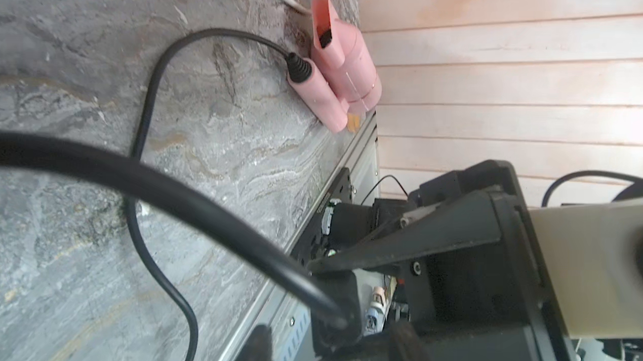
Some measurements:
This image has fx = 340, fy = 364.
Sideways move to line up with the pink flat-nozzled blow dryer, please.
Roughly 1.1 centimeters right for the pink flat-nozzled blow dryer.
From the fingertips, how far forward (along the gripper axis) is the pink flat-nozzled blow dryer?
31.3 centimeters more.
